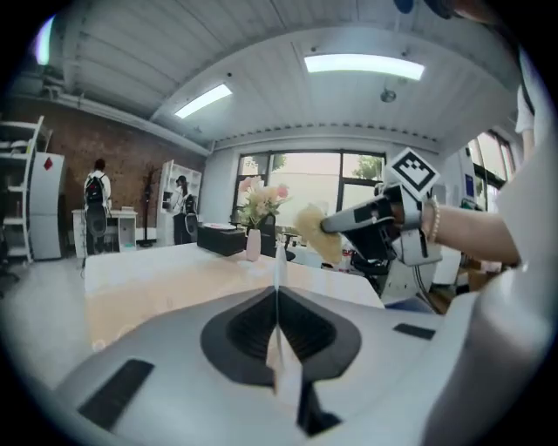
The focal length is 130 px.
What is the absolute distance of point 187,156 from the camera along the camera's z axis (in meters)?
2.755

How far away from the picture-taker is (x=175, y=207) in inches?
101.84

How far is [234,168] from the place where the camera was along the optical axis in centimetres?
311.8

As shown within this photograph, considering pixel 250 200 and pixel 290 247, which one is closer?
pixel 250 200

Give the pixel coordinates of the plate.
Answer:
[276, 270]

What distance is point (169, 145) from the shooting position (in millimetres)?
2275

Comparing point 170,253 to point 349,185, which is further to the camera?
point 349,185

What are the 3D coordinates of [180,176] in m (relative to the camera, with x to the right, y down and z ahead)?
(-2.204, -1.034, 2.533)

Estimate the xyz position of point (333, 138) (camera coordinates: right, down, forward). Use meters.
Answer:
(1.078, -1.586, 2.167)

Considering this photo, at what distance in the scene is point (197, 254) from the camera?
0.467m

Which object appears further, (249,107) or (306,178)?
(306,178)

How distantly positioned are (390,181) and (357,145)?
2744mm

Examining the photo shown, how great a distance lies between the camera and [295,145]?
253.6 cm

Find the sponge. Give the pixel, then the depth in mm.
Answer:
(316,233), 202 mm

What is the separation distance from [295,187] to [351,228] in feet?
8.674

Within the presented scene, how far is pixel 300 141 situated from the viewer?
7.844ft

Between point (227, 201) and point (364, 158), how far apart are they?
10.457ft

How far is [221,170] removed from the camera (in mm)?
3136

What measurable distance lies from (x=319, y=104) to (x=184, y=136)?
3.070 meters
